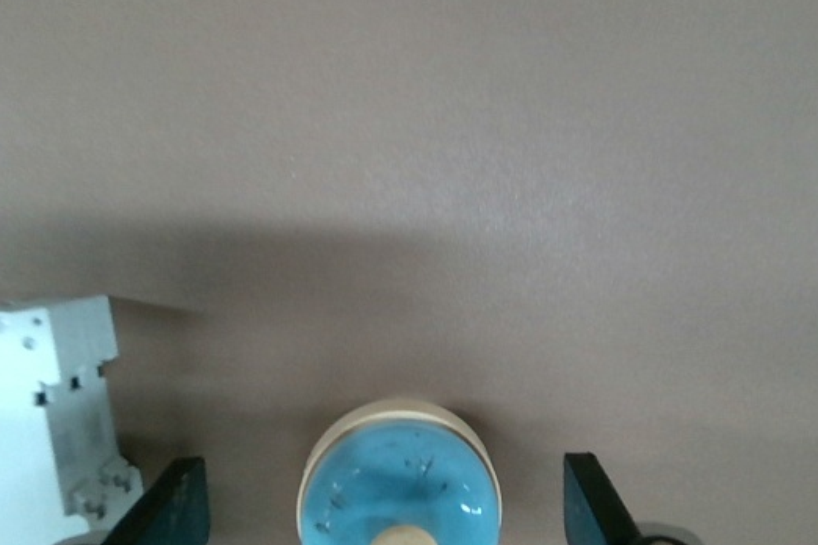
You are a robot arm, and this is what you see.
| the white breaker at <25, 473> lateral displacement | left by 9.3 cm |
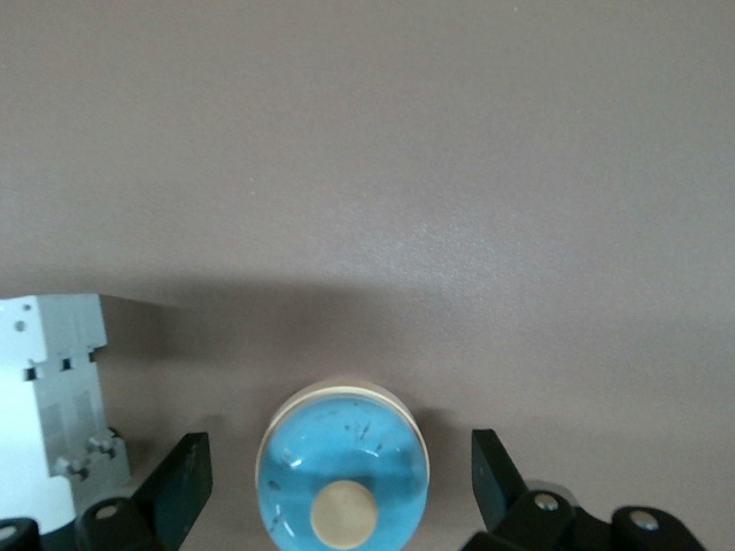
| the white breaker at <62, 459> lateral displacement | left by 8.6 cm |
